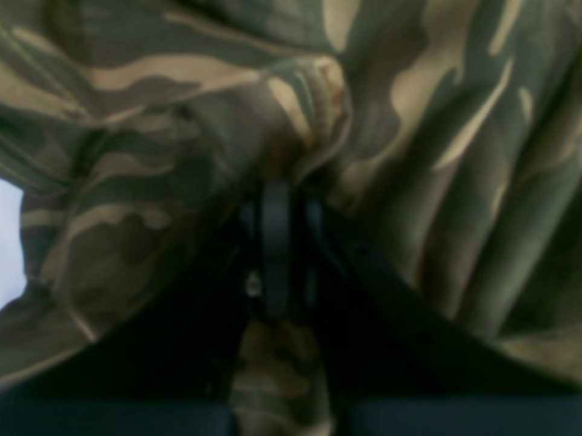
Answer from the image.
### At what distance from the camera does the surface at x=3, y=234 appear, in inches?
It's about 6.7 in away.

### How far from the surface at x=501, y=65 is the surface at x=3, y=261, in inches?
~9.5 in

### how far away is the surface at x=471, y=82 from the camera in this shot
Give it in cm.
11.7 cm or so.

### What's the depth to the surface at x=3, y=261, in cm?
17.0 cm from the camera.

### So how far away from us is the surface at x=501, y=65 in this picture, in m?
The camera is 0.118 m from the surface at x=501, y=65.

